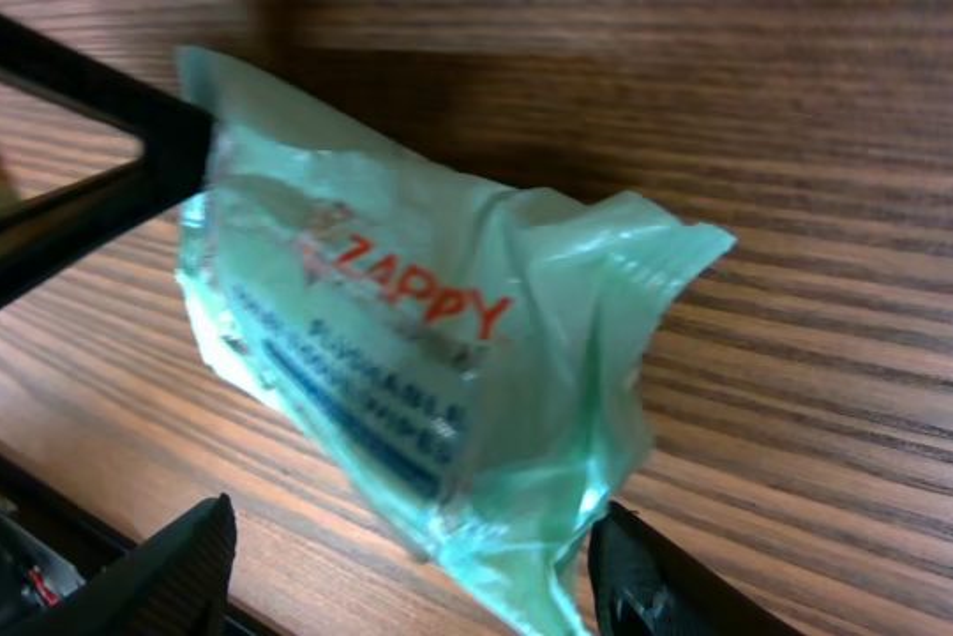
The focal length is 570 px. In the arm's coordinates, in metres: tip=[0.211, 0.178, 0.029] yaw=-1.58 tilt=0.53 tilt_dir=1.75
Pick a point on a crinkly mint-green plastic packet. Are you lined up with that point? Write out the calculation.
Crinkly mint-green plastic packet: pixel (426, 302)
Going straight down, the gripper lands at: (508, 389)
Gap right in the image ≈ -0.002 m
Gap up in the image ≈ 0.038 m
Image right, in the arm's axes = (cos(yaw), sin(yaw)) = (cos(-1.58), sin(-1.58)) = (-0.009, -1.000)
Image up, in the arm's axes = (-sin(yaw), cos(yaw)) = (1.000, -0.009)
Move = gap right · image right + gap up · image up = -0.002 · (-0.009, -1.000) + 0.038 · (1.000, -0.009) = (0.038, 0.002) m
New position = tip + move = (0.211, 0.178) + (0.038, 0.002) = (0.249, 0.180) m
Distance to move = √(0.038² + 0.002²) = 0.038 m
Lined up (within 0.02 m)? 0.038 ≥ 0.02, so no
